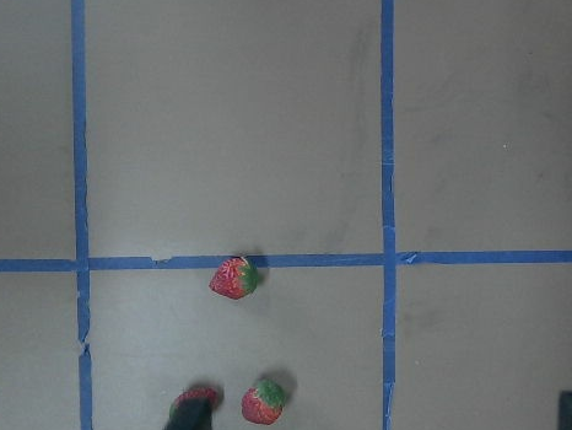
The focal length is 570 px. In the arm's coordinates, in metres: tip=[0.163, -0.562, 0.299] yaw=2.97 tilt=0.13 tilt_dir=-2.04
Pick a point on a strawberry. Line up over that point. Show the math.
Strawberry: at (236, 279)
Where the gripper would land: (343, 281)
Gap right in the image: about -0.082 m
Gap up in the image: about 0.007 m
Image right, in the arm's axes = (cos(yaw), sin(yaw)) = (cos(2.97), sin(2.97)) = (-0.985, 0.171)
Image up, in the arm's axes = (-sin(yaw), cos(yaw)) = (-0.171, -0.985)
Move = gap right * image right + gap up * image up = -0.082 * (-0.985, 0.171) + 0.007 * (-0.171, -0.985) = (0.080, -0.021) m
Goal = tip + move = (0.163, -0.562) + (0.080, -0.021) = (0.243, -0.583) m
Distance to move = sqrt(0.080^2 + (-0.021)^2) = 0.083 m
Lined up before the move (within 0.02 m)? 0.083 >= 0.02, so no
